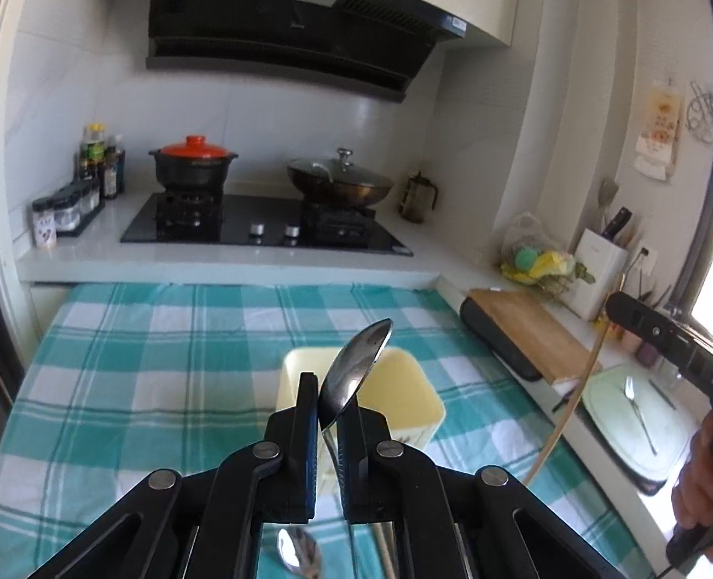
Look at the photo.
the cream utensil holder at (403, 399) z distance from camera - 40 cm
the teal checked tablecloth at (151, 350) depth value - 46 cm
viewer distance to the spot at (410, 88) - 115 cm
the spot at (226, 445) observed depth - 36 cm
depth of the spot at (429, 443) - 45 cm
